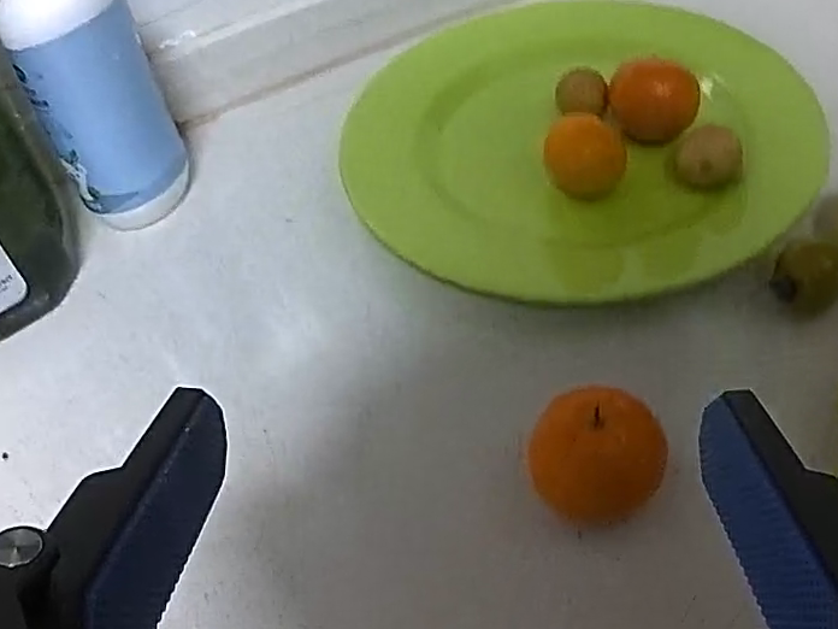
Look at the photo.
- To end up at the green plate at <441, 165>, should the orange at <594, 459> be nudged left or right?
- left
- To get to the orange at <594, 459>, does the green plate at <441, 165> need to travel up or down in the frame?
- down
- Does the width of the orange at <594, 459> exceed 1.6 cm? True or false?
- true
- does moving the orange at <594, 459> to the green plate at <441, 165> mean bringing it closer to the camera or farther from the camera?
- farther
